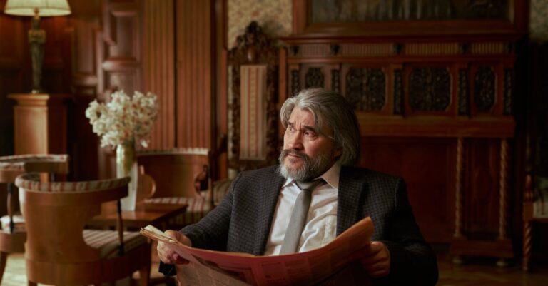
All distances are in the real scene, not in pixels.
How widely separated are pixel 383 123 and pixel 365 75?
460 millimetres

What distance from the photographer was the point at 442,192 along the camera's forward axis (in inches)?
215

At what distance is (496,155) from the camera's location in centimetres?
531

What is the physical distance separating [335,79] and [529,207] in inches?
72.8

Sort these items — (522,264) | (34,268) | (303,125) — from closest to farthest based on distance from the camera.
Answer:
(303,125) < (34,268) < (522,264)

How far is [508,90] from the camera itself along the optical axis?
513 centimetres

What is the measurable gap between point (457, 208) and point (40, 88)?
3815mm

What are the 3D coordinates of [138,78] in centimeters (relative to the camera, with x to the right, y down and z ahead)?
(-130, -62, 612)

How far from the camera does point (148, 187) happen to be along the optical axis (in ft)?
14.0

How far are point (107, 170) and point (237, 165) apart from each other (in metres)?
1.38

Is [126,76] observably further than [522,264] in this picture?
Yes

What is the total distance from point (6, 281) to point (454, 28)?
3.93 m

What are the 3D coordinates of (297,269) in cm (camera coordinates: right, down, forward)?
(6, 31, 156)

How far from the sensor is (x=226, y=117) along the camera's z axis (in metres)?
5.91

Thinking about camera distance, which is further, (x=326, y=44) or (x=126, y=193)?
(x=326, y=44)

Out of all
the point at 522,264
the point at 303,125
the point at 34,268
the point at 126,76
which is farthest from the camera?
the point at 126,76

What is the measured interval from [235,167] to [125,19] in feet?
5.79

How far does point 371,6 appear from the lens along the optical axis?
544 cm

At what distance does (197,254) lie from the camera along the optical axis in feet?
5.37

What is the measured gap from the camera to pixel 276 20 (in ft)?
18.8

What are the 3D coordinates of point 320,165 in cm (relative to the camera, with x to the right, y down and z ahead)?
(16, 8, 222)

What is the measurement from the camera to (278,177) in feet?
7.40

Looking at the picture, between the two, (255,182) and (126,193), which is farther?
(126,193)
